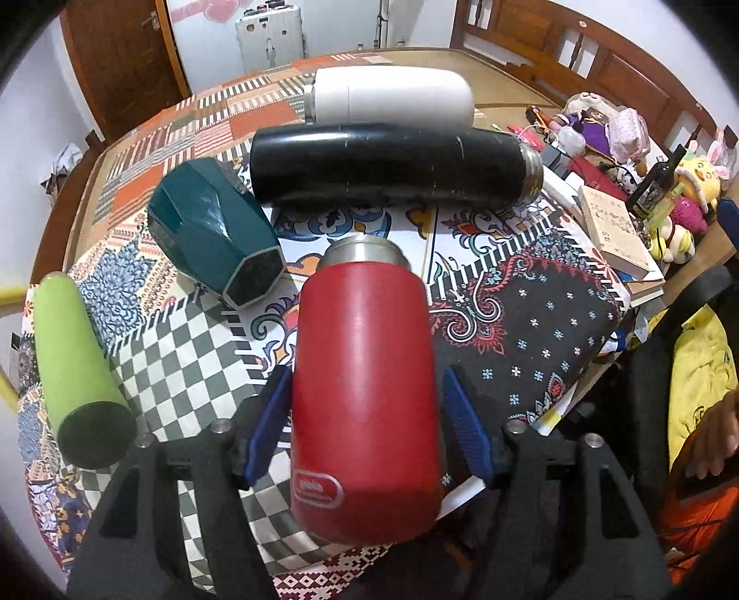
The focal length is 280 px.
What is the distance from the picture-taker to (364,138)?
15.6cm

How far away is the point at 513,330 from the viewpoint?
16.0cm

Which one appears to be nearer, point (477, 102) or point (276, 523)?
point (276, 523)

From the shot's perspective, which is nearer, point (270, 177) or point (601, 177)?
point (270, 177)

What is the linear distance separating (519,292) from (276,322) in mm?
159

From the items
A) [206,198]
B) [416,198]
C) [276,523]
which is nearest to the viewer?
[276,523]

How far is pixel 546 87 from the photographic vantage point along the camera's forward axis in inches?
33.04

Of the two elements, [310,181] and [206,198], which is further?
[310,181]

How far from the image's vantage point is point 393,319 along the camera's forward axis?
4.00 inches

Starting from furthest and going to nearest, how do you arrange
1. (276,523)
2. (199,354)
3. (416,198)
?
1. (416,198)
2. (199,354)
3. (276,523)

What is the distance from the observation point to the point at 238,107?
0.675 metres

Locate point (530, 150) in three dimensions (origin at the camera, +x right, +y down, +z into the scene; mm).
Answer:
(117, -107, 163)

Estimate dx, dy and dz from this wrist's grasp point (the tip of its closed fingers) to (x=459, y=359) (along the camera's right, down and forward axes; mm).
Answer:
(50, 0, 21)

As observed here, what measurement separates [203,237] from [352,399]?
0.110 meters

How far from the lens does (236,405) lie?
139 mm

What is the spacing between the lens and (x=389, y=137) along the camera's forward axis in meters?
0.157

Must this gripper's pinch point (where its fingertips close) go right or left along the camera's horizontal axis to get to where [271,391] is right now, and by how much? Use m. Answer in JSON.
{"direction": "left", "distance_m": 0.035}

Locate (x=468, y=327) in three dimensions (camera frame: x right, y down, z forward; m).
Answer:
(0.058, 0.018, 0.161)

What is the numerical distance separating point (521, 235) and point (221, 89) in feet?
3.934

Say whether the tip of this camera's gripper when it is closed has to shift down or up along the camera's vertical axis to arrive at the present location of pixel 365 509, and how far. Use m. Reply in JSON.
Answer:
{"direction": "down", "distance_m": 0.030}

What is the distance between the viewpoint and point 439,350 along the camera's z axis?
0.154 m

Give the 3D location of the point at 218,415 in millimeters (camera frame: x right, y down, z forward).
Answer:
(-88, 68, 136)

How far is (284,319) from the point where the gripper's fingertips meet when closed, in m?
0.065

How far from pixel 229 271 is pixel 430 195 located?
136 millimetres

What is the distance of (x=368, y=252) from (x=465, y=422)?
0.076 m

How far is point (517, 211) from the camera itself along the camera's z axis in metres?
0.212

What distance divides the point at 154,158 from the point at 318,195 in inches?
31.10
